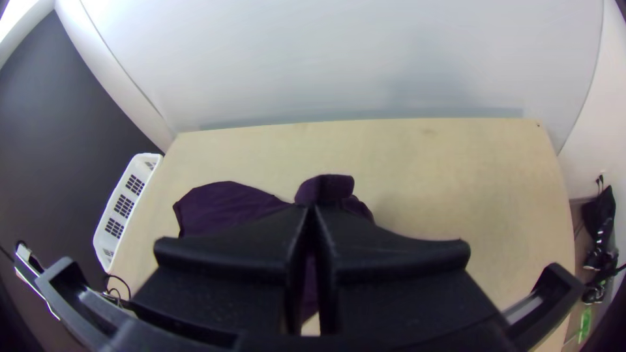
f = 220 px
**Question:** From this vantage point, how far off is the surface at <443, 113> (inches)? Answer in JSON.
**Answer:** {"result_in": 21.4}

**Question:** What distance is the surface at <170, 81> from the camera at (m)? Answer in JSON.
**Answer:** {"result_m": 0.780}

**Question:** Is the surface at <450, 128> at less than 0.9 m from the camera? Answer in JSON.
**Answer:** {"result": true}

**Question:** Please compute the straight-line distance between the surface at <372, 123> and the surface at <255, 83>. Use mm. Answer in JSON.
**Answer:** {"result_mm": 394}

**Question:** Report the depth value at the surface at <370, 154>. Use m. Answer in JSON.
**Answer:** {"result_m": 0.437}

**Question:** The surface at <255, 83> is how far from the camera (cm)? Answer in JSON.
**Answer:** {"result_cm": 67.1}

